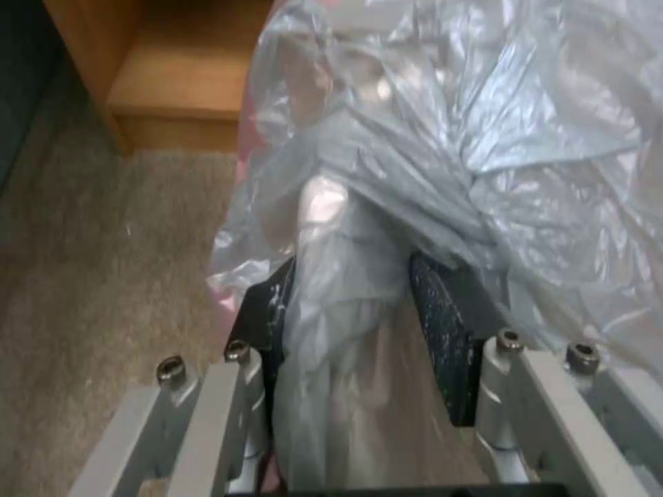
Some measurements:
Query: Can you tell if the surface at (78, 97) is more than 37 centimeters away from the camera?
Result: Yes
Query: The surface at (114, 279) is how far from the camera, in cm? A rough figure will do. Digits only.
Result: 38
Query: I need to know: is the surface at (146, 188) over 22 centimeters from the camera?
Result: Yes
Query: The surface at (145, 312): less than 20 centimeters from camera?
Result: No
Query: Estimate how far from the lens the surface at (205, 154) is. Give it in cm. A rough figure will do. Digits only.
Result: 46
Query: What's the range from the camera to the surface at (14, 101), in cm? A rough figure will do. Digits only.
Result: 43
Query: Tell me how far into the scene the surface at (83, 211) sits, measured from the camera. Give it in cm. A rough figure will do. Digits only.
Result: 41
